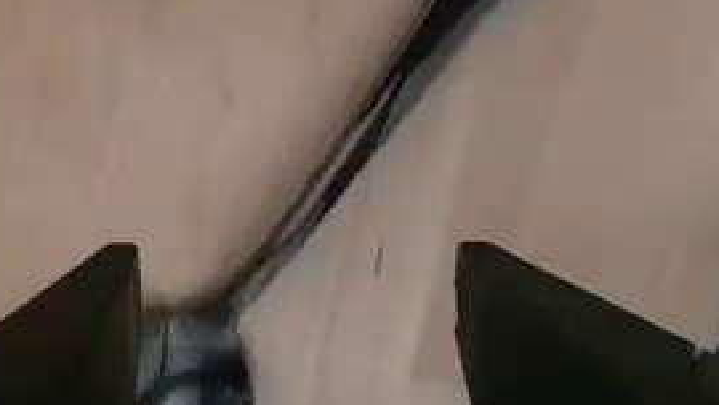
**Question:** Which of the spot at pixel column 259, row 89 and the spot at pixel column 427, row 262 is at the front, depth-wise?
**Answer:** the spot at pixel column 259, row 89

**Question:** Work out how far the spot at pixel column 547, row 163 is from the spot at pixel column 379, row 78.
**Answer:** approximately 0.036 m

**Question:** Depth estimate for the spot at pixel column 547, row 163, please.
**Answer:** approximately 0.159 m

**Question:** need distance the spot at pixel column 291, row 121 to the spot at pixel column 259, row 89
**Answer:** approximately 0.008 m

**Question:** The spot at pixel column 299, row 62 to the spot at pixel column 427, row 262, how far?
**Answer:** approximately 0.049 m

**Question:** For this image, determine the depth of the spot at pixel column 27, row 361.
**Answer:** approximately 0.072 m

